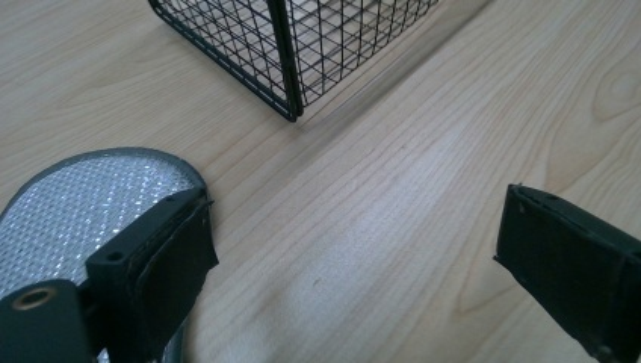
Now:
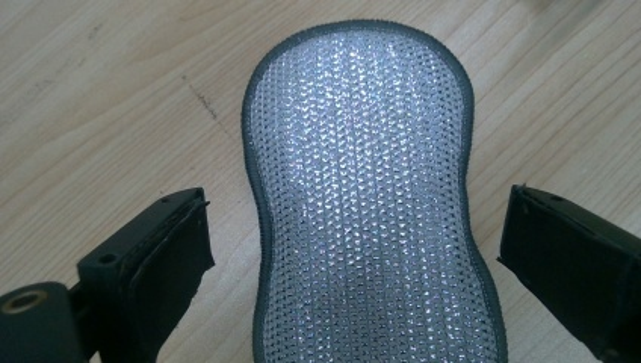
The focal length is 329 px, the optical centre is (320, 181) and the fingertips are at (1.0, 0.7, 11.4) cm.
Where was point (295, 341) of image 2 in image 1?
out of view
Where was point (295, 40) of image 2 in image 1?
[63, 164]
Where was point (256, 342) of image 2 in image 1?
out of view
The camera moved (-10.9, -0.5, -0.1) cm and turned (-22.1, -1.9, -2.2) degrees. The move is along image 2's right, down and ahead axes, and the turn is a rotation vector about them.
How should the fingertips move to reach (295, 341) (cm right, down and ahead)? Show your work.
Match in image 1: out of view, so can't triangulate
Estimated depth ~ 12.8 cm
Right of the camera = (x - centre x) * depth / focal length = (295 - 320) * 12.8 / 329 = -1.0 cm
Down from the camera = (y - centre y) * depth / focal length = (341 - 181) * 12.8 / 329 = 6.2 cm
Offset = (right, down, depth) - fingertips = (-1.0, 6.2, 12.8) - (1.0, 0.7, 11.4) = (-2.0, 5.5, 1.4) cm
Is that point where the fingertips would close? no
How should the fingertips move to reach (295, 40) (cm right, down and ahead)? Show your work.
Match in image 1: (63, 164)
Lens distortion: small
Without the rotation = (63, 164) rotated by (22.1, 1.9, 2.2) degrees = (57, 18)
Disparity in x = 57 - 295 = -238 px
Pixels from centre = 57 - 320 = -263 px
Depth = (focal length * move right - pixels from centre * move ahead) / disparity = (329 * (-10.9) - (-263) * (-0.1)) / (-238) = (-3586.1 - 26.3) / (-238) = -3612.4 / (-238) = 15.2 cm
Right of the camera = (x - centre x) * depth / focal length = (295 - 320) * 15.2 / 329 = -1.2 cm
Down from the camera = (y - centre y) * depth / focal length = (40 - 181) * 15.2 / 329 = -6.5 cm
Offset = (right, down, depth) - fingertips = (-1.2, -6.5, 15.2) - (1.0, 0.7, 11.4) = (-2.2, -7.2, 3.8) cm
Is that point where the fingertips would close? no
